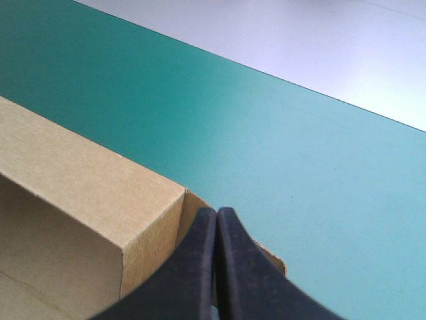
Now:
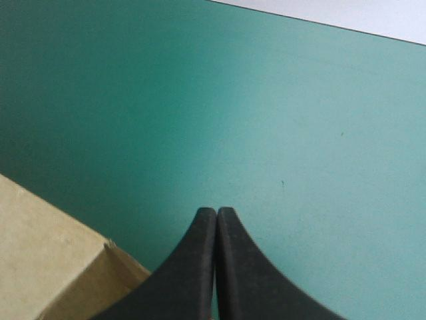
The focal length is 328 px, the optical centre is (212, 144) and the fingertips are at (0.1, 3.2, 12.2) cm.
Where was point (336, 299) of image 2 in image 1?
[326, 294]
